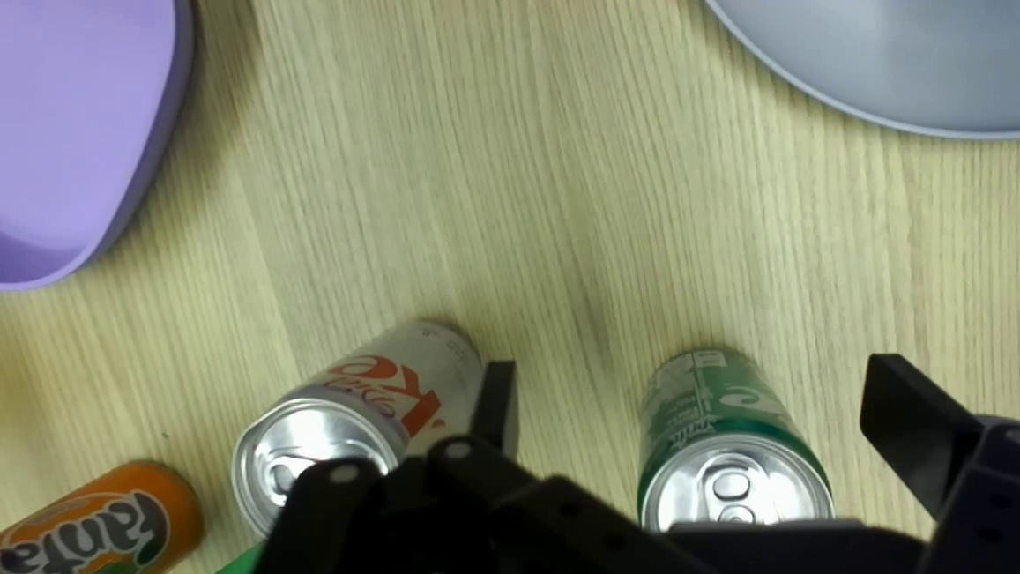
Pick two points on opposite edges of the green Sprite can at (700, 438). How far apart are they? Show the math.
True span: about 4.8 cm
Endpoints: (641, 442), (797, 432)
Span in pixels = sqrt((797 - 641)^2 + (442 - 432)^2) = 156 px
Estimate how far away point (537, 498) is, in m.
0.09
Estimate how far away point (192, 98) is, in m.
0.28
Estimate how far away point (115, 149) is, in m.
0.29
